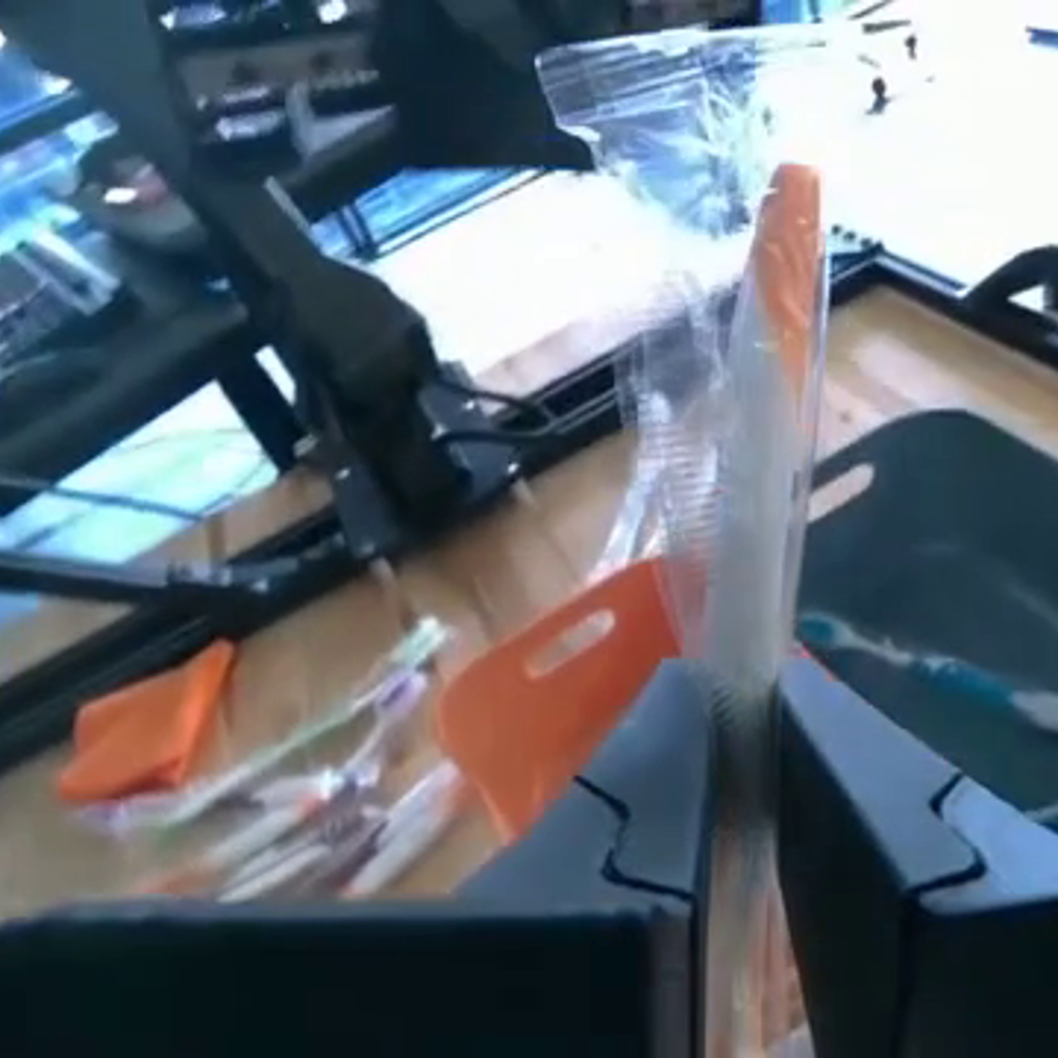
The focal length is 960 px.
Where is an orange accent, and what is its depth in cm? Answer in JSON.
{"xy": [145, 724], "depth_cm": 57.0}
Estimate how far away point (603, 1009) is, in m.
0.036
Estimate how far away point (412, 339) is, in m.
0.593
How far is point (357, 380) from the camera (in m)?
0.573
